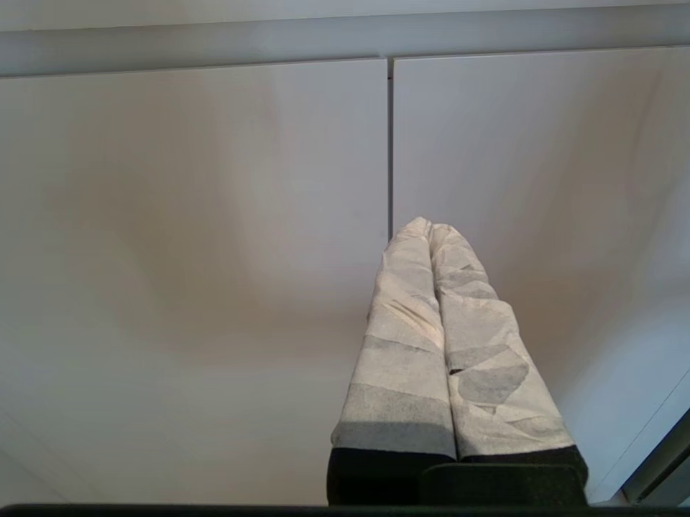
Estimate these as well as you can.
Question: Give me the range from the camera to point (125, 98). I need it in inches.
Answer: 13.5 inches.

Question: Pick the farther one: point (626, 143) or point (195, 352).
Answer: Point (195, 352).

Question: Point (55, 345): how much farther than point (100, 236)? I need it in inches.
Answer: 3.6 inches.

